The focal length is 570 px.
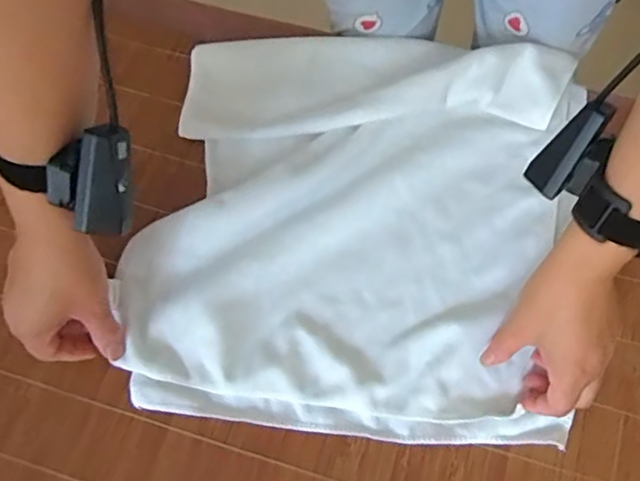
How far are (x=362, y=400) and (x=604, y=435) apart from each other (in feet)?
0.690

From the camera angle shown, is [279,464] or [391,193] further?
[391,193]

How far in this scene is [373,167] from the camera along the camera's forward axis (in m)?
0.569

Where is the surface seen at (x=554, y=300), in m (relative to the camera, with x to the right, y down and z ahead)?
(0.173, 0.044, 0.408)

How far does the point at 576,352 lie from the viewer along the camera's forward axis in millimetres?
405

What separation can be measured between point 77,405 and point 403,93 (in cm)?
41.9

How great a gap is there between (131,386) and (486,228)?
354 mm

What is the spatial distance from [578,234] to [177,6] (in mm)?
499

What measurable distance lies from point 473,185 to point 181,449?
0.363 m

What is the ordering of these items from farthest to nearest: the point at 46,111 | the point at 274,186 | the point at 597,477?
the point at 274,186 → the point at 597,477 → the point at 46,111

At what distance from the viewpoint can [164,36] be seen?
65.6 centimetres

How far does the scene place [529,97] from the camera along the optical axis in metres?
0.570

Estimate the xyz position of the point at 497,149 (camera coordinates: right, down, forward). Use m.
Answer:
(0.181, -0.093, 0.573)

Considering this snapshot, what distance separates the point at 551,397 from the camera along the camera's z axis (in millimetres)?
435

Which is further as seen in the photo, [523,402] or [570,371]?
[523,402]

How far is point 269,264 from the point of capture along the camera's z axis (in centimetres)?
53.8

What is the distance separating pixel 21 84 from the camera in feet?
1.127

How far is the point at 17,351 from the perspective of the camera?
535 mm

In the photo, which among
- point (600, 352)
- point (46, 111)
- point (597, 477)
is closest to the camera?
point (46, 111)

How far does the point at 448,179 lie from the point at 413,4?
20.1 centimetres

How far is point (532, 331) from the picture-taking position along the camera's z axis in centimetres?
42.5

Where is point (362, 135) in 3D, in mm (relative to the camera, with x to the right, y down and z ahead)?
(44, -106, 574)

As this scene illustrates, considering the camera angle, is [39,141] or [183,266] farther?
[183,266]
